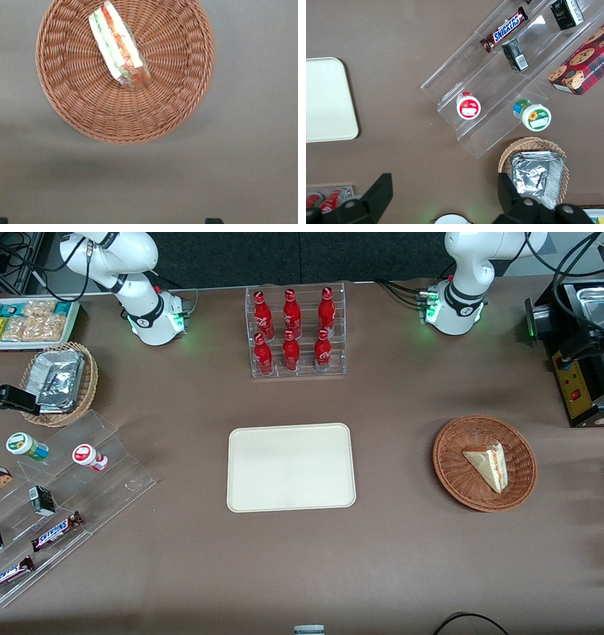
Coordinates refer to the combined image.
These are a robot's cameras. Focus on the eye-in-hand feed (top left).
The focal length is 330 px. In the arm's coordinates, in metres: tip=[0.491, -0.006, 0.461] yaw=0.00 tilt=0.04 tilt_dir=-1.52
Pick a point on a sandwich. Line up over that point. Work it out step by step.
Sandwich: pixel (116, 48)
Where the gripper would land: (125, 94)
Gap right in the image: about -0.011 m
Gap up in the image: about 0.082 m
Image right, in the arm's axes = (cos(yaw), sin(yaw)) = (cos(0.00), sin(0.00)) = (1.000, 0.000)
Image up, in the arm's axes = (-sin(yaw), cos(yaw)) = (0.000, 1.000)
Move = gap right * image right + gap up * image up = -0.011 * (1.000, 0.000) + 0.082 * (0.000, 1.000) = (-0.011, 0.082) m
New position = tip + move = (0.491, -0.006) + (-0.011, 0.082) = (0.480, 0.076) m
Distance to move = sqrt((-0.011)^2 + 0.082^2) = 0.083 m
Already lined up (within 0.02 m)? 0.083 >= 0.02, so no
